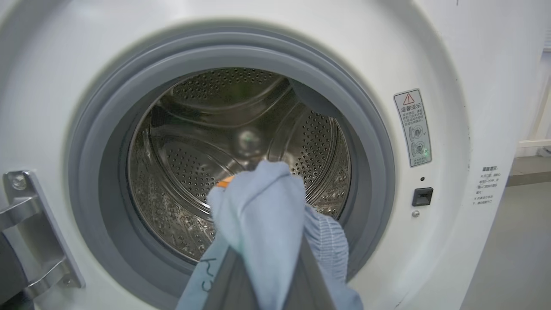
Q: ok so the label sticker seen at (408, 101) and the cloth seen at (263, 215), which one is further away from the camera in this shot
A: the label sticker
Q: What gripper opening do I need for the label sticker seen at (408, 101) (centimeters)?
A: around 2.6 cm
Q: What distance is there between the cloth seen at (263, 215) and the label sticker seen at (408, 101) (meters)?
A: around 0.196 m
